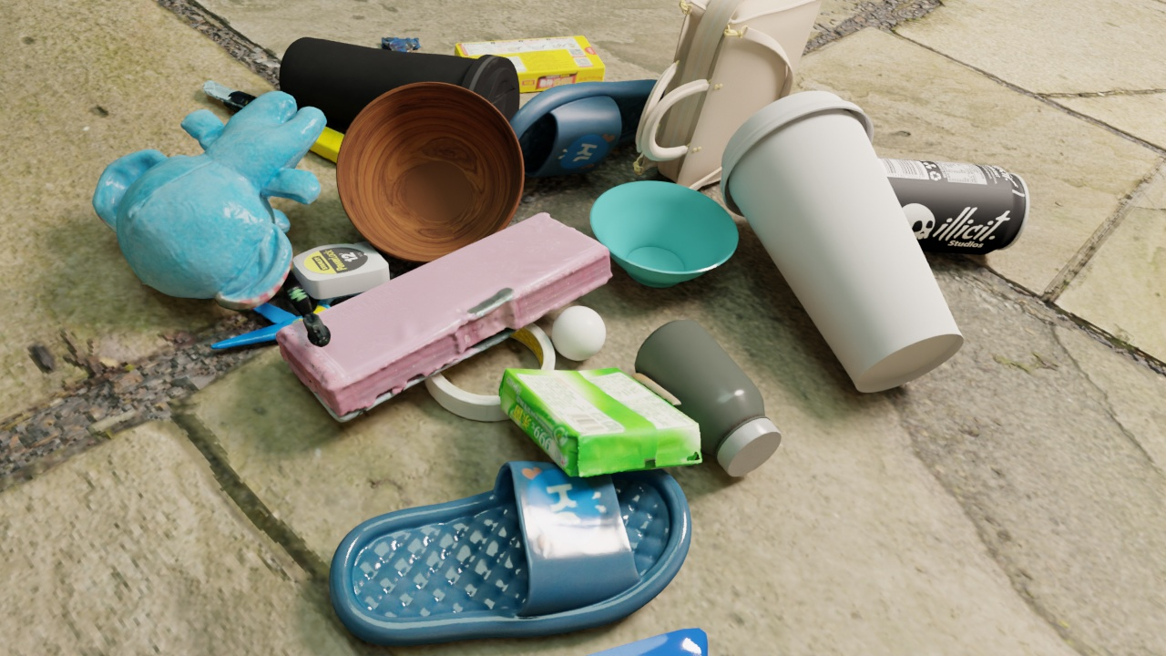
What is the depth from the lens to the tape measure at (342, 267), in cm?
64.5
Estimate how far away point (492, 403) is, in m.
0.591
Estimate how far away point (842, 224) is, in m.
0.588
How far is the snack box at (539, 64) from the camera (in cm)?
91.5
